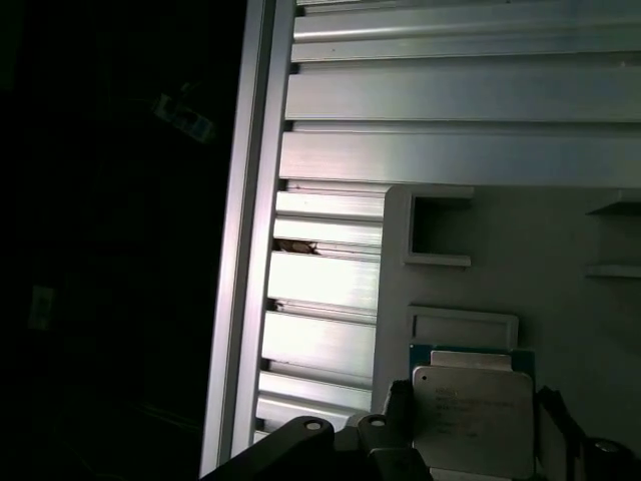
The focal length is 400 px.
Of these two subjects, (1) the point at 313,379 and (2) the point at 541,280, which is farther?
(1) the point at 313,379

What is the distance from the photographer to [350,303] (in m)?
0.237

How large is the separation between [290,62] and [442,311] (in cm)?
18.1

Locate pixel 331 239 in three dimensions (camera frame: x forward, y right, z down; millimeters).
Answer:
(244, 8, -5)

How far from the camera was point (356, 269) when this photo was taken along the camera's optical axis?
23.7cm

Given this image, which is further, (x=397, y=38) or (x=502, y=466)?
(x=397, y=38)

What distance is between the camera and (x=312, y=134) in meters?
0.251

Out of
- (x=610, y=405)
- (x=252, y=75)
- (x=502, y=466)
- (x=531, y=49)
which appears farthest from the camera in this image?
(x=252, y=75)

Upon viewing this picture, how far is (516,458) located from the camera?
0.117 metres

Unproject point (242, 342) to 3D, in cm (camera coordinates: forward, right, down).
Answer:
(25.3, -4.8, 6.0)

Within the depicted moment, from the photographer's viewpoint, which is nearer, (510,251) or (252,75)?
(510,251)

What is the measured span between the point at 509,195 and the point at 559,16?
0.333ft

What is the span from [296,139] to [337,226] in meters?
0.062

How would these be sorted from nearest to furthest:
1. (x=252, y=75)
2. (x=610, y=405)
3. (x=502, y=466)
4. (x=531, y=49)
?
(x=502, y=466), (x=610, y=405), (x=531, y=49), (x=252, y=75)

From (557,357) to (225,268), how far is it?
0.627 feet

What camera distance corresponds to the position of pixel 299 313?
24.9cm

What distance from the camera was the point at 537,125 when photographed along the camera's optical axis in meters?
0.214

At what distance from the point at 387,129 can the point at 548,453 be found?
183 millimetres

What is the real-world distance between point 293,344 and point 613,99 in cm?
22.0

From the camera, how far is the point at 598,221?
0.642 feet

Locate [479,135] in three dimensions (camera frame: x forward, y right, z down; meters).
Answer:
(0.222, 0.091, -0.063)

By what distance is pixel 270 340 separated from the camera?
0.251 meters

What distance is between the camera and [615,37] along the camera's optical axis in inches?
8.03
